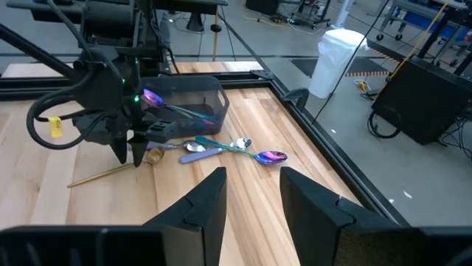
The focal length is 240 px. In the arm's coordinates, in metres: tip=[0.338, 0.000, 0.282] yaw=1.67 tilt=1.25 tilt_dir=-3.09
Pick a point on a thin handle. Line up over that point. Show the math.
Thin handle: at (110, 172)
Spot straight below the gripper: below the image
Error right in the image ≈ -0.205 m
Error up in the image ≈ 0.229 m
Image right, in the arm's axes = (cos(yaw), sin(yaw)) = (cos(1.67), sin(1.67)) = (-0.099, 0.995)
Image up, in the arm's axes = (-sin(yaw), cos(yaw)) = (-0.995, -0.099)
Move = error right × image right + error up × image up = -0.205 × (-0.099, 0.995) + 0.229 × (-0.995, -0.099) = (-0.208, -0.227) m
New position = tip + move = (0.338, 0.000) + (-0.208, -0.227) = (0.130, -0.227) m
Distance to move = √((-0.208)² + (-0.227)²) = 0.308 m
Already lined up (within 0.02 m)? 0.308 ≥ 0.02, so no
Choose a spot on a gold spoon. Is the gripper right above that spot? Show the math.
Gold spoon: at (153, 154)
Spot straight below the gripper: below the image
Error right in the image ≈ -0.137 m
Error up in the image ≈ 0.277 m
Image right, in the arm's axes = (cos(yaw), sin(yaw)) = (cos(1.67), sin(1.67)) = (-0.099, 0.995)
Image up, in the arm's axes = (-sin(yaw), cos(yaw)) = (-0.995, -0.099)
Move = error right × image right + error up × image up = -0.137 × (-0.099, 0.995) + 0.277 × (-0.995, -0.099) = (-0.262, -0.164) m
New position = tip + move = (0.338, 0.000) + (-0.262, -0.164) = (0.076, -0.164) m
Distance to move = √((-0.262)² + (-0.164)²) = 0.309 m
Lined up (within 0.02 m)? 0.309 ≥ 0.02, so no
